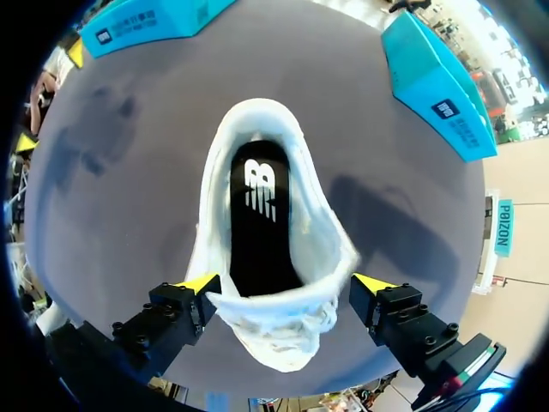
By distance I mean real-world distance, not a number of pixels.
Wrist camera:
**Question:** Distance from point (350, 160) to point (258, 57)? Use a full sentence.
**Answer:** The direct distance between point (258, 57) and point (350, 160) works out to 22.1 centimeters.

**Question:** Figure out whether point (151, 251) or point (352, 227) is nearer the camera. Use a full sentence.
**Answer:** Of point (151, 251) and point (352, 227), the one nearer the lens is point (151, 251).

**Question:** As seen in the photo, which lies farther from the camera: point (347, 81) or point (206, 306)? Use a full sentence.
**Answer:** Between point (347, 81) and point (206, 306), the one lying at greater depth is point (347, 81).

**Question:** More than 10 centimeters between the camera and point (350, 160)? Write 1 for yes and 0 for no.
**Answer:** 1

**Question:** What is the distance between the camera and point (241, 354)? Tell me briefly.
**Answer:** Looking through the camera, point (241, 354) is about 19.9 centimeters away.

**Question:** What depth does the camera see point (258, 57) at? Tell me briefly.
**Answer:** Along the camera's viewing axis, point (258, 57) is 20.7 centimeters out.

